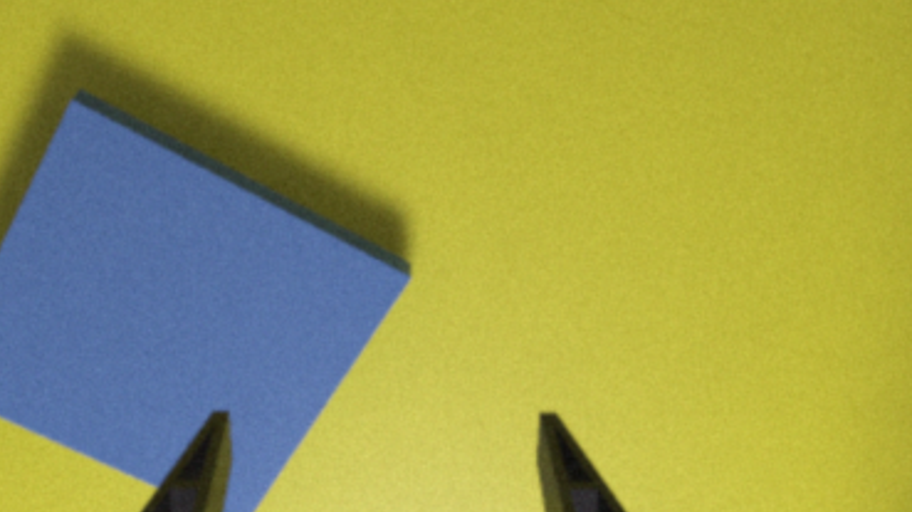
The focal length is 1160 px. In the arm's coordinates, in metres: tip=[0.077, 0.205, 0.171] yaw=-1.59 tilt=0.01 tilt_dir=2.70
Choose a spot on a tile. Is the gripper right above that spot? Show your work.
Tile: pixel (166, 307)
Going straight down, the gripper lands at: (387, 166)
Gap right in the image ~ -0.049 m
Gap up in the image ~ -0.032 m
Image right, in the arm's axes = (cos(yaw), sin(yaw)) = (cos(-1.59), sin(-1.59)) = (-0.019, -1.000)
Image up, in the arm's axes = (-sin(yaw), cos(yaw)) = (1.000, -0.019)
Move = gap right * image right + gap up * image up = -0.049 * (-0.019, -1.000) + (-0.032) * (1.000, -0.019) = (-0.031, 0.050) m
Goal = tip + move = (0.077, 0.205) + (-0.031, 0.050) = (0.046, 0.255) m
Length of the move = sqrt((-0.031)**2 + 0.050**2) = 0.059 m
Lined up (within 0.02 m)? 0.059 >= 0.02, so no
